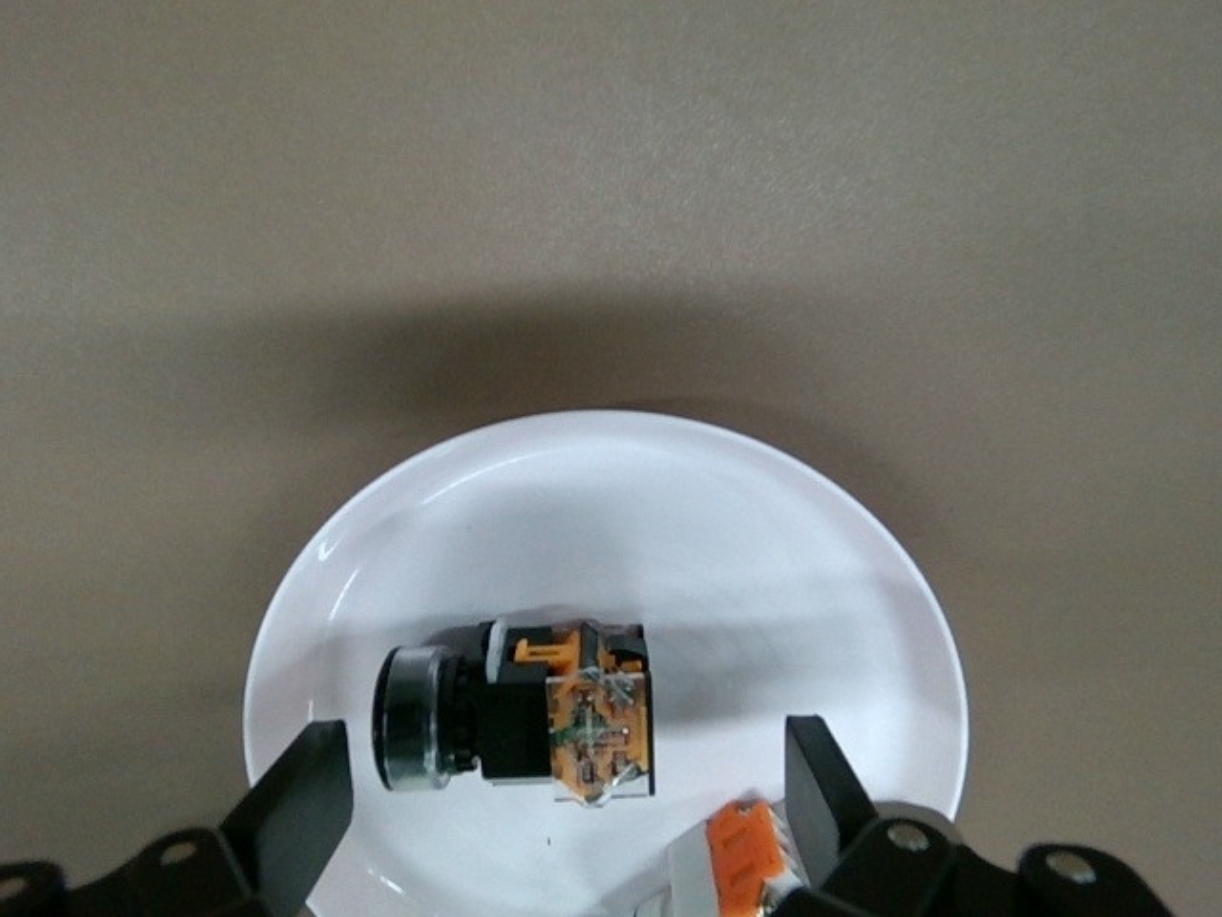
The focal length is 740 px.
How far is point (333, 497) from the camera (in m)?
0.194
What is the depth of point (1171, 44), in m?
0.168
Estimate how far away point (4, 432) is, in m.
0.188
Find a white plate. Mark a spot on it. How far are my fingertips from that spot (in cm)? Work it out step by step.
Where the fingertips would meet: pixel (566, 730), depth ≈ 16.4 cm
White plate: pixel (778, 602), depth ≈ 19.6 cm
Forward = object depth - fingertip depth = 19.6 - 16.4 = 3.2 cm
Right of the fingertips ≈ 5.4 cm
Down from the fingertips ≈ -2.2 cm
Total distance = √(forward² + right² + down²) = √(3.2² + 5.4² + (-2.2)²) = 6.7 cm
